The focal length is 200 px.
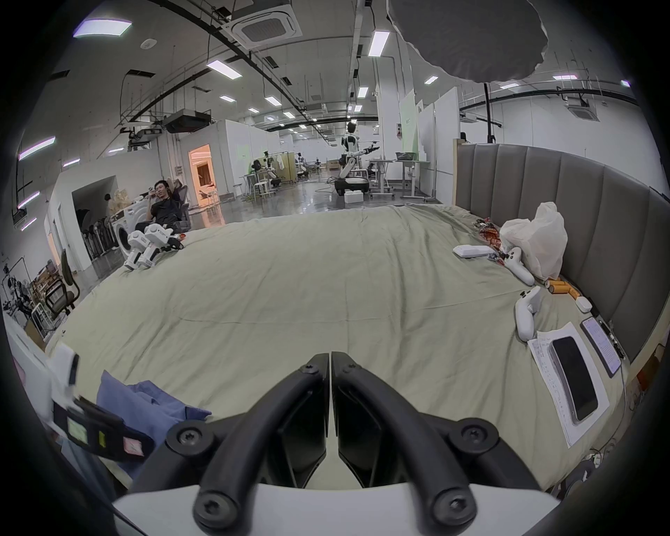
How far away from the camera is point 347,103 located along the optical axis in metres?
5.432

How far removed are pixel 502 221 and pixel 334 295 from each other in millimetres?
723

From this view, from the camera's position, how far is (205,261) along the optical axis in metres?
0.597

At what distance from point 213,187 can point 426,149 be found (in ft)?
21.608

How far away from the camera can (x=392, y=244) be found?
0.569 m

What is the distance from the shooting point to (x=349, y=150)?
3.454 meters

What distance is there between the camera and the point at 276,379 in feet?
0.773

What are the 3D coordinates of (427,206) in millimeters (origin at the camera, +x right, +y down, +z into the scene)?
(443, -298, 864)

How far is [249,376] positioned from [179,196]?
2.628 m

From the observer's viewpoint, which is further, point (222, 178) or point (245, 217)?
point (222, 178)

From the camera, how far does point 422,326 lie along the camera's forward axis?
0.971 feet

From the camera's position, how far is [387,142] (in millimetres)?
4664

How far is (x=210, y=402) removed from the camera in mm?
195

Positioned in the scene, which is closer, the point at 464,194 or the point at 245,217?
the point at 464,194

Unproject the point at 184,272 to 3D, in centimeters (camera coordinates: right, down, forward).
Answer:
(-50.9, 1.3, 54.3)

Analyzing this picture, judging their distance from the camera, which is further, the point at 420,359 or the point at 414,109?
the point at 414,109

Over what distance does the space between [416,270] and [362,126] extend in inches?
282.33

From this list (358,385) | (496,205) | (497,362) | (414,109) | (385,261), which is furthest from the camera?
(414,109)

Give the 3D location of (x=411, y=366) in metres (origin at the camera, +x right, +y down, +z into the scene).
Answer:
(0.104, 0.134, 0.237)

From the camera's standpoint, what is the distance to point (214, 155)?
521.4 centimetres

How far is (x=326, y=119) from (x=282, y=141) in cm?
171.2

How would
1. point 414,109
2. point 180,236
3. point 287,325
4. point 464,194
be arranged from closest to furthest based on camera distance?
point 287,325 < point 464,194 < point 180,236 < point 414,109

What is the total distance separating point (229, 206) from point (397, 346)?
19.453 ft
